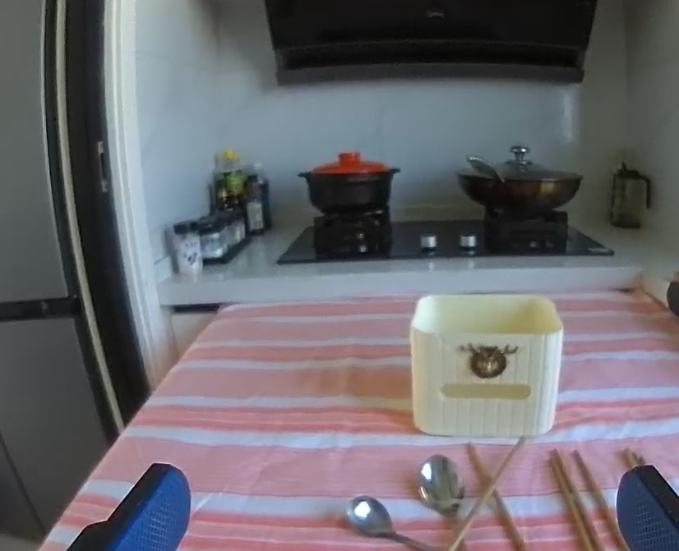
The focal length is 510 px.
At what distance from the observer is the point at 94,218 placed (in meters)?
0.93

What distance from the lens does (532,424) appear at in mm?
505

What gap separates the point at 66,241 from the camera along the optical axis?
38.10 inches

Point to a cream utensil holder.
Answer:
[487,365]

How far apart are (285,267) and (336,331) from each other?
11.36 inches

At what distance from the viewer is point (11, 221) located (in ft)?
3.19

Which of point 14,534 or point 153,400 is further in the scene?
point 14,534

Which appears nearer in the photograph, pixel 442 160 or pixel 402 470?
pixel 402 470

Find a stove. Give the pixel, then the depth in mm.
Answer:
[443, 245], 1145 mm

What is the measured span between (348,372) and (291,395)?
0.305 feet

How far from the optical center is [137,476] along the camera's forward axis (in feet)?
1.62

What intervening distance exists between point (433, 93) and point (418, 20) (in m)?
0.26

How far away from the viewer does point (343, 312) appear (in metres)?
0.93

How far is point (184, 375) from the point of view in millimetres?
722

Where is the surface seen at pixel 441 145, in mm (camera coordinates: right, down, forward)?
(298, -393, 1468)

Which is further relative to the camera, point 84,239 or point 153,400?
point 84,239

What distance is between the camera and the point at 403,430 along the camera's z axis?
1.808ft

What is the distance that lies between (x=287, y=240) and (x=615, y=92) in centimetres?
110.3

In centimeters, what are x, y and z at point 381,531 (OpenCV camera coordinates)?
(3.2, 21.8, 39.3)
